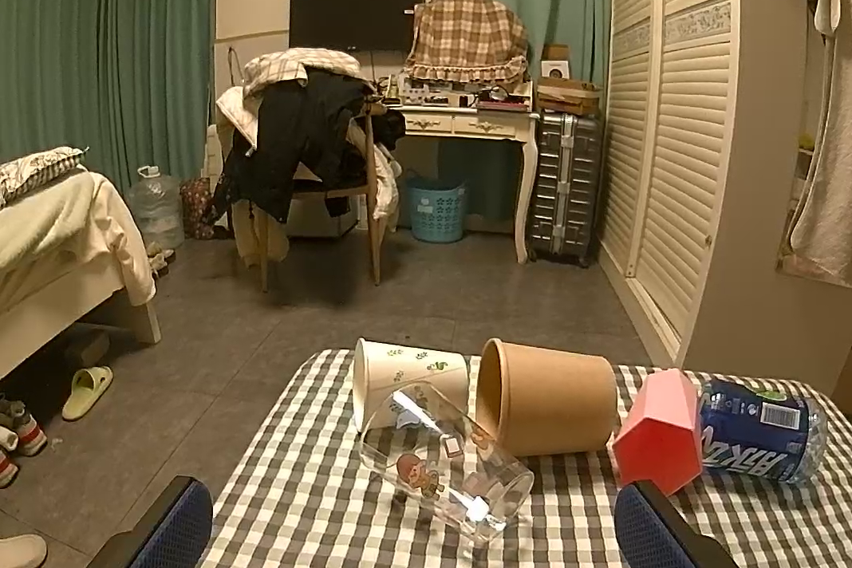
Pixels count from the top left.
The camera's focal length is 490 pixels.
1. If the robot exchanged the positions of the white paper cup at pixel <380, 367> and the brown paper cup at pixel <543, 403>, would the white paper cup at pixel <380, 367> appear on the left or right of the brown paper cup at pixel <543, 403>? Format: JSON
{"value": "right"}
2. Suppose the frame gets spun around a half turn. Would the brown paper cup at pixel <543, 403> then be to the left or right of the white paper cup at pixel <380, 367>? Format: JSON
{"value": "left"}
